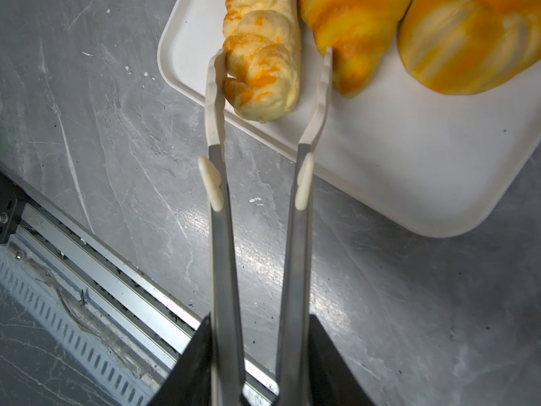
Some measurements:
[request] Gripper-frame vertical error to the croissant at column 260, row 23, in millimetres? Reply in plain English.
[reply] The up/down move of the end effector in its own frame that lines it up with the croissant at column 260, row 23 is 117mm up.
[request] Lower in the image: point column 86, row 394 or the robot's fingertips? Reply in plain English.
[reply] In the image, point column 86, row 394 appears lower than the robot's fingertips.
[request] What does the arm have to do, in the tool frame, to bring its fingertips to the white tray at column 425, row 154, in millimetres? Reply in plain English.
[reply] Using the gripper's own axes, the move from the fingertips to the white tray at column 425, row 154 is 128mm to the right, 36mm up and 106mm forward.
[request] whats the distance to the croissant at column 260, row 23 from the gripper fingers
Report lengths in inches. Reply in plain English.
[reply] Measured from the fingertips, the croissant at column 260, row 23 is 6.9in away.
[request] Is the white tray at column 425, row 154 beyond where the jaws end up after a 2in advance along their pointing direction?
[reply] Yes
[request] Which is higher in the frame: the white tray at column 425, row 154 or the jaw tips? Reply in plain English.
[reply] The white tray at column 425, row 154 is higher in the frame.
